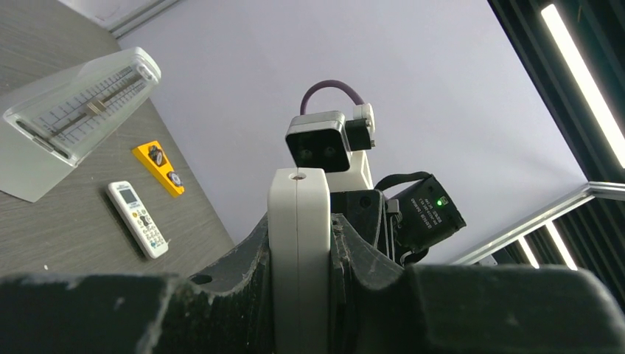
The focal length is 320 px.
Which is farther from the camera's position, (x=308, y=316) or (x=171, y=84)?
(x=171, y=84)

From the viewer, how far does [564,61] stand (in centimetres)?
204.1

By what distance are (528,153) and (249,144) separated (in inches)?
30.03

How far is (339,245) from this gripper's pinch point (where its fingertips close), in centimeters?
4.8

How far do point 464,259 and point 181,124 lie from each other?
858 mm

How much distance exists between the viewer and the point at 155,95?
34.42 inches

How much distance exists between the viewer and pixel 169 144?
0.80 metres

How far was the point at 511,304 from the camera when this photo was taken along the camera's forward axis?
3.2 centimetres

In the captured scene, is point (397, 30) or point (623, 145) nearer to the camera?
point (397, 30)

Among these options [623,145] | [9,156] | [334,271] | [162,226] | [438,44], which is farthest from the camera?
[623,145]

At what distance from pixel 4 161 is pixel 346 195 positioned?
350mm

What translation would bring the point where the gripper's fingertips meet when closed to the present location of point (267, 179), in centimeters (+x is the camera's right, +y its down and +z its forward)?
(-12.2, -1.3, 72.9)

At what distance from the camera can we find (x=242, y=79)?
87.0 cm

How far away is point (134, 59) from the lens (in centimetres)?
33.3

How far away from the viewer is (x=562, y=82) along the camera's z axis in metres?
2.13

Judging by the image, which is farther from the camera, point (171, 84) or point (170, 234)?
point (171, 84)

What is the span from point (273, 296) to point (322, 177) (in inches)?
1.71

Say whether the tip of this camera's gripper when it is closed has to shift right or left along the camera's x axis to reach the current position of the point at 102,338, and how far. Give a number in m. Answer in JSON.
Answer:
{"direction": "left", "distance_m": 0.016}

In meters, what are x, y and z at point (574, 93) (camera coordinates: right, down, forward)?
(1.750, -0.564, 2.101)

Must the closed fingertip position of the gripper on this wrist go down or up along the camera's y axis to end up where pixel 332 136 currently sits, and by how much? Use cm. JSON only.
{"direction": "up", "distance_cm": 4.8}

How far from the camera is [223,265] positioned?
0.285ft

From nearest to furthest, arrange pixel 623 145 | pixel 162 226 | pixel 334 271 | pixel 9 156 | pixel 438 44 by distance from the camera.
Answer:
1. pixel 334 271
2. pixel 9 156
3. pixel 162 226
4. pixel 438 44
5. pixel 623 145

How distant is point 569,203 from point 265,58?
91.1cm

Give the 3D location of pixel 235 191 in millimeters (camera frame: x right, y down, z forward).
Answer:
(-213, 37, 880)

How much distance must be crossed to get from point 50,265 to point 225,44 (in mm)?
702

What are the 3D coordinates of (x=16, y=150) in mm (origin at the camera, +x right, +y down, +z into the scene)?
(-298, -28, 317)

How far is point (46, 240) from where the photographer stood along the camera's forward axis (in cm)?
35.0
